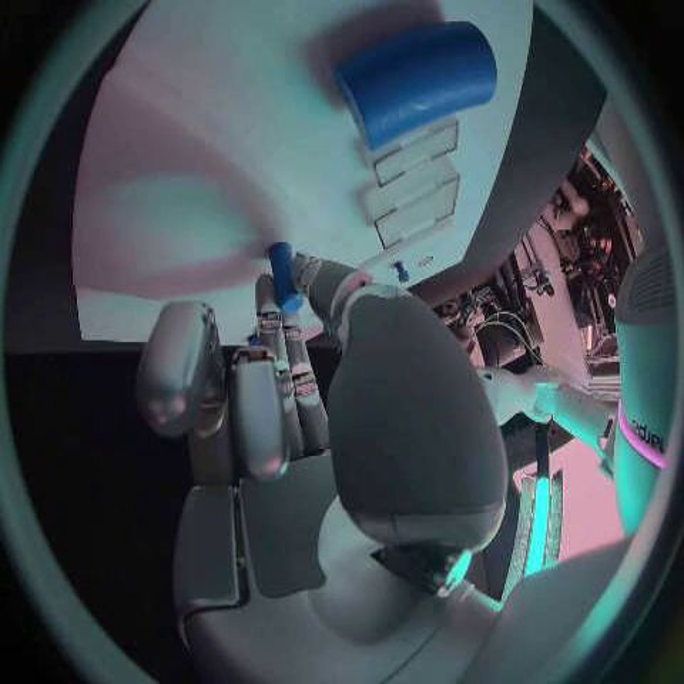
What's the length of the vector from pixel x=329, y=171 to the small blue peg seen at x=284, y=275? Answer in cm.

Roughly 6.0 centimetres in a straight line.

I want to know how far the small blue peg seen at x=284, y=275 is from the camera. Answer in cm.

Estimated at 11.9 centimetres.

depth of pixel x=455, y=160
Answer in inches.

4.1 inches or so.

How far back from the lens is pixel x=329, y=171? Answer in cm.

Pixel x=329, y=171 sits about 9.9 centimetres away.

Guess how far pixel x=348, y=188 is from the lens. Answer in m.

Roughly 0.114 metres from the viewpoint.

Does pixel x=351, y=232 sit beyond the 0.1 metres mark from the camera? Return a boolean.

true

